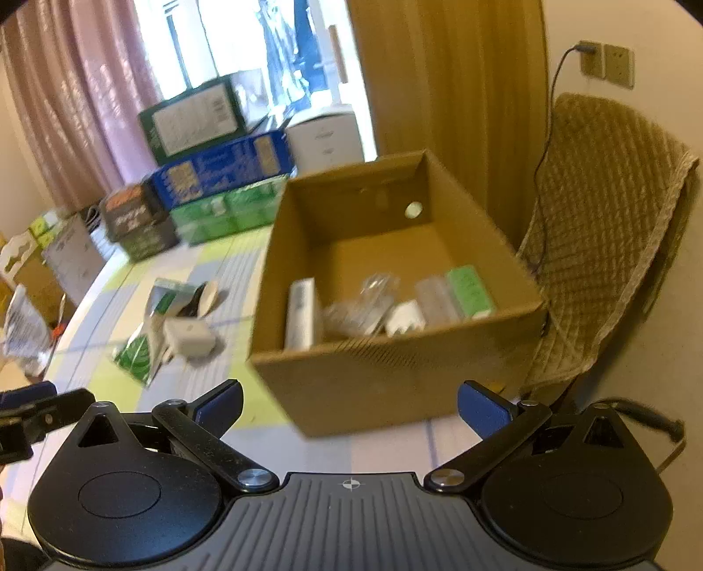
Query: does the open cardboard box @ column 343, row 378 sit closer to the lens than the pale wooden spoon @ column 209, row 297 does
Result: yes
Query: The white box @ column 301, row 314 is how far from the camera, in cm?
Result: The depth is 32.1 cm.
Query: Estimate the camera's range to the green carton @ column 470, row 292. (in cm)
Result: 31.9 cm or so.
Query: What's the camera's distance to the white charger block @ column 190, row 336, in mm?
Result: 385 mm from the camera.
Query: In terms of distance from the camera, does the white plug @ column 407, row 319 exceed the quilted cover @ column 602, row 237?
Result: no
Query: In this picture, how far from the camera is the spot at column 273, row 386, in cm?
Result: The camera is 23.5 cm from the spot at column 273, row 386.
